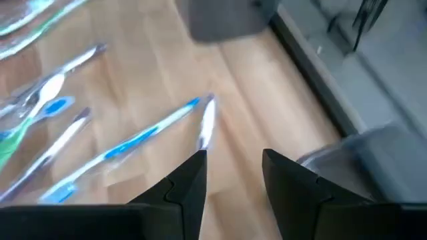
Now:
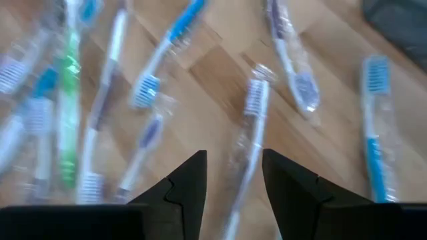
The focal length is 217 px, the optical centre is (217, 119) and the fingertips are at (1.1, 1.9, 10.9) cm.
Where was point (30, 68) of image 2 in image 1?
out of view
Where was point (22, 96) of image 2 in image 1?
out of view
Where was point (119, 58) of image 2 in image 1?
[57, 154]
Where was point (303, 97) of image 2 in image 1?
out of view
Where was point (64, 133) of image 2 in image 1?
out of view
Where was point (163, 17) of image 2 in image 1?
[118, 133]
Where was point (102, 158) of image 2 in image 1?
out of view
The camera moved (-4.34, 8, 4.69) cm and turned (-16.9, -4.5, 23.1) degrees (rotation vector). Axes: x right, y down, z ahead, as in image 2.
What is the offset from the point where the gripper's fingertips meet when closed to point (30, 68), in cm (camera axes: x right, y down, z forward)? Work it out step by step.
Same point in image 1: out of view, so can't triangulate
Estimated depth ≈ 19.1 cm
Right of the camera ≈ -16.8 cm
Down from the camera ≈ -4.6 cm
Offset = (right, down, depth) - fingertips = (-16.8, -4.6, 19.1) - (1.1, 1.9, 10.9) = (-17.9, -6.5, 8.2) cm
Between the fingers? no
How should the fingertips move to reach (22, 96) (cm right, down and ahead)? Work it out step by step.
Same point in image 1: out of view, so can't triangulate
Estimated depth ≈ 18.6 cm
Right of the camera ≈ -17.1 cm
Down from the camera ≈ -2.0 cm
Offset = (right, down, depth) - fingertips = (-17.1, -2.0, 18.6) - (1.1, 1.9, 10.9) = (-18.2, -3.9, 7.7) cm
Between the fingers? no
